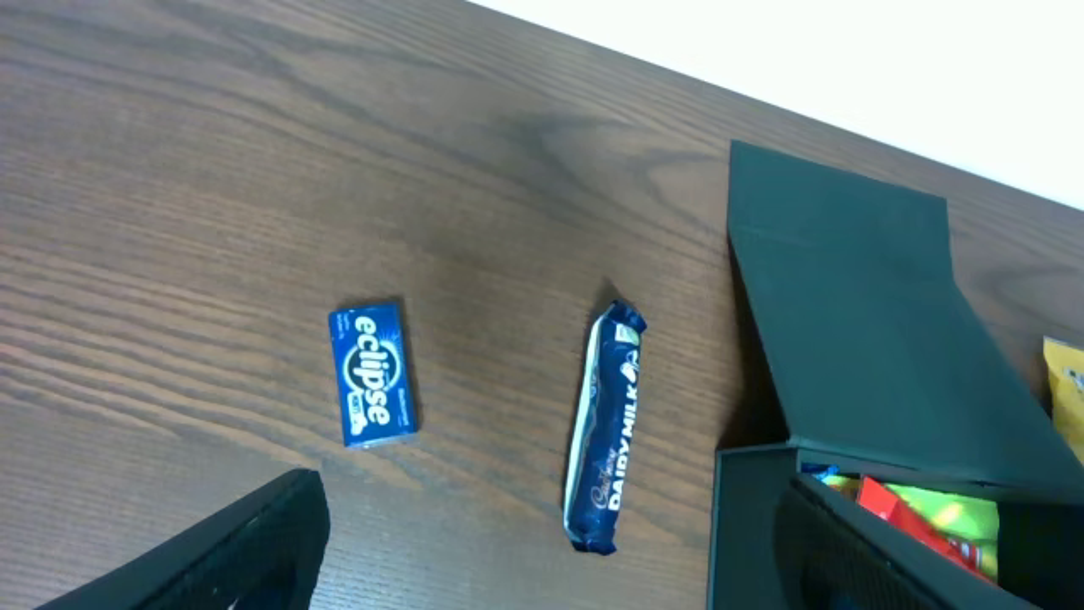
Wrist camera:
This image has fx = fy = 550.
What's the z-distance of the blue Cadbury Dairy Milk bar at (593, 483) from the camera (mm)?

313 mm

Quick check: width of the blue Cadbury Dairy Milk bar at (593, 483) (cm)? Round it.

3 cm

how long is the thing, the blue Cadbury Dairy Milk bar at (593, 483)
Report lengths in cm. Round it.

15 cm

